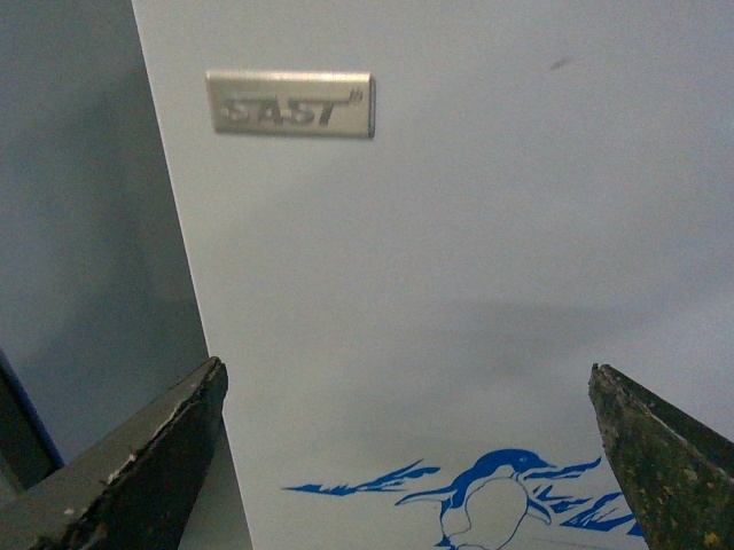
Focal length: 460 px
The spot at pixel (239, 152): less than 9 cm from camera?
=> no
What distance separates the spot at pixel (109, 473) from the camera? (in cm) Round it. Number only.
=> 7
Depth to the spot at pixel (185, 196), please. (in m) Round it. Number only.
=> 0.22
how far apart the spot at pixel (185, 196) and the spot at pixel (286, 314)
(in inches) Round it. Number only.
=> 3
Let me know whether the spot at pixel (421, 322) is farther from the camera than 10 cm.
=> yes
